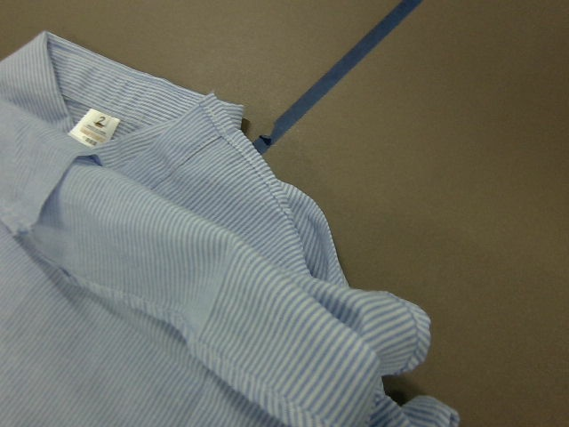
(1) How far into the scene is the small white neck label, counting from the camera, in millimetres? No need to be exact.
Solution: 261 mm
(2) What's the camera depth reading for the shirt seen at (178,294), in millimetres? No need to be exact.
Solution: 190 mm
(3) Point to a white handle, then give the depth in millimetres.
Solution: Not in this picture
